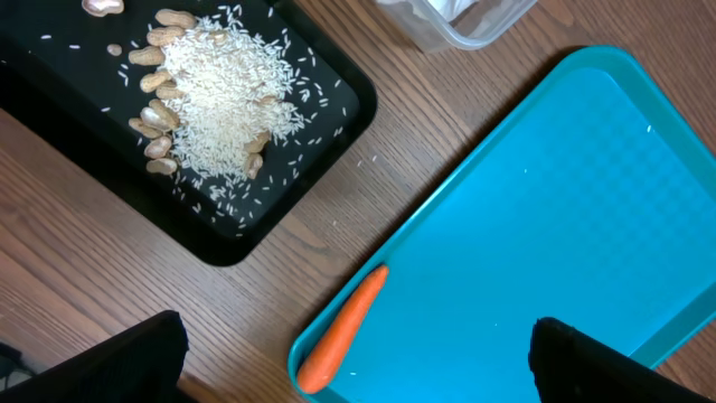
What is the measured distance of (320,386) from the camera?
0.327 meters

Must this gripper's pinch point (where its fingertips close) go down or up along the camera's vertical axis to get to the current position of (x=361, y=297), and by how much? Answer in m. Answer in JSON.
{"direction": "down", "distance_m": 0.050}

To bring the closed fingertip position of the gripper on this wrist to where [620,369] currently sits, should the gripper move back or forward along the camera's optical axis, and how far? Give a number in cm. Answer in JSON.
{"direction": "back", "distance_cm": 2.9}

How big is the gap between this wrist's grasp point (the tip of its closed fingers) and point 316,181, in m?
0.218

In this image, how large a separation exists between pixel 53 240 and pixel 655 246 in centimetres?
55.2

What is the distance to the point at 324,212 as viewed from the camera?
1.049 ft

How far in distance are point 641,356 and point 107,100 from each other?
21.85 inches

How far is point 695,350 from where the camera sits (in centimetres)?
38.9

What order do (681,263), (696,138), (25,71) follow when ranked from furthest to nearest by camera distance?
(681,263) > (696,138) > (25,71)

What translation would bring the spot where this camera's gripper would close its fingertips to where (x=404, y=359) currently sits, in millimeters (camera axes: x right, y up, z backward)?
(46, -123, -266)

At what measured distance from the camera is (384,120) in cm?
30.5

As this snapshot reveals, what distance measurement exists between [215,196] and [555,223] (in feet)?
1.009

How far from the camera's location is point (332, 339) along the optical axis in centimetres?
32.2

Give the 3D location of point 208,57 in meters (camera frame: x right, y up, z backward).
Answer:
(-0.114, 0.110, -0.274)

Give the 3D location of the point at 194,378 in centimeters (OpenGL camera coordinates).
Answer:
(-15.9, -17.1, -34.8)

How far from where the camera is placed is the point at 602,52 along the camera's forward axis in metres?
0.293

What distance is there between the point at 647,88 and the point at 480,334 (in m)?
0.264

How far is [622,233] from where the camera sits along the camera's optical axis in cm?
34.6

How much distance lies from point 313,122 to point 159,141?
0.405ft

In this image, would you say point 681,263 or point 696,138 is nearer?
point 696,138

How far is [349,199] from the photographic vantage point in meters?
0.319

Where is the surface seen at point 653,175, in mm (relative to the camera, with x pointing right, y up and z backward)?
(274, 25, -334)

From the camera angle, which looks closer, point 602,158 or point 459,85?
point 459,85

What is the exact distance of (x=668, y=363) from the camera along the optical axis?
39.0 centimetres

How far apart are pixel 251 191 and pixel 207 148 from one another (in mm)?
49

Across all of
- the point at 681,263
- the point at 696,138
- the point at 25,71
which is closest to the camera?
the point at 25,71
